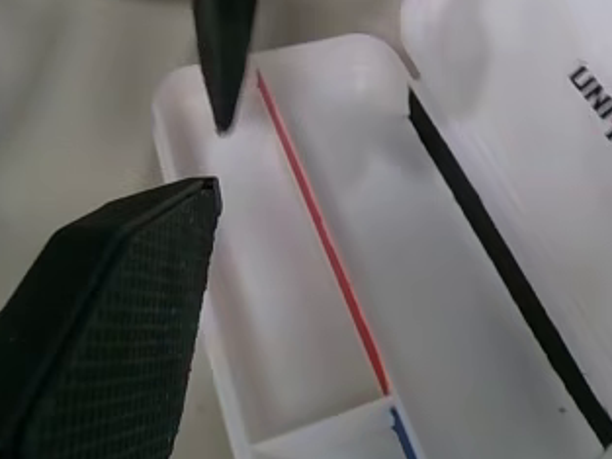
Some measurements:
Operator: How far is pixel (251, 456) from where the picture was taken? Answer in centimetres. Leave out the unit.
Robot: 21.4
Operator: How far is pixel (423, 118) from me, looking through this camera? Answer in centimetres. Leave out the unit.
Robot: 28.6
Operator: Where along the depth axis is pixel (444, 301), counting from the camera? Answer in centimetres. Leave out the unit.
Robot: 23.8
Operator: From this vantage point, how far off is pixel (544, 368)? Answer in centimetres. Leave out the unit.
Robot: 22.1
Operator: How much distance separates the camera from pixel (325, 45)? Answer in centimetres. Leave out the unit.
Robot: 30.7
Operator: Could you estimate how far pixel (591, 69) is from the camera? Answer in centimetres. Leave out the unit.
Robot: 21.8
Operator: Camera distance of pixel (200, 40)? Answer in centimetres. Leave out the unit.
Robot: 23.9
